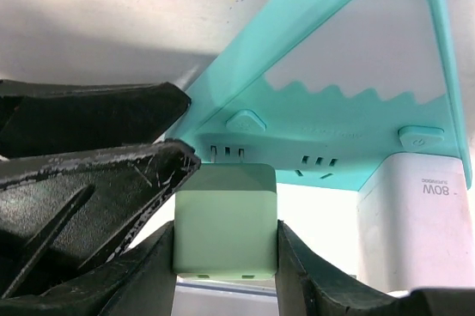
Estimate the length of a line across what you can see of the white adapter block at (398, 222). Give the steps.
Actual span ≈ 4.6 cm
Edge pixels: (359, 225), (470, 217)
Span in pixels = sqrt((470 - 359)^2 + (225 - 217)^2) = 111 px
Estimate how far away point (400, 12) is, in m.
0.090
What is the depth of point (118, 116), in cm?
14.2
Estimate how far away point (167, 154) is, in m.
0.111
